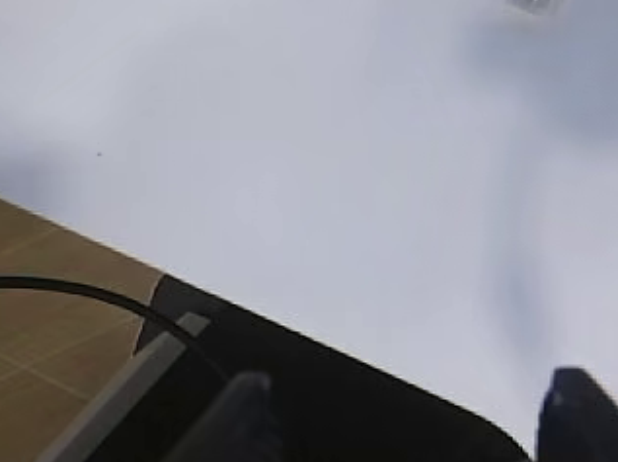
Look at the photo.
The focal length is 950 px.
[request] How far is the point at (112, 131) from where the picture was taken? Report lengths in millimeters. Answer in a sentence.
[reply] Its depth is about 400 mm.
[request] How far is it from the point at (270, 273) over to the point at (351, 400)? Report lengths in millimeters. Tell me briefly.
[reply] Just about 302 mm.
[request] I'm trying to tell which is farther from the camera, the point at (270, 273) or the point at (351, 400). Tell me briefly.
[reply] Probably the point at (351, 400).
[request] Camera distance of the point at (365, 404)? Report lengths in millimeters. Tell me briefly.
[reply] Roughly 661 mm from the viewpoint.
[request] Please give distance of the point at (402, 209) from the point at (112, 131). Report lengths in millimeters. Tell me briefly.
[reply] Somewhere around 127 mm.
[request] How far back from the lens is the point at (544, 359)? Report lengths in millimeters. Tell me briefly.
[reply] About 341 mm from the camera.
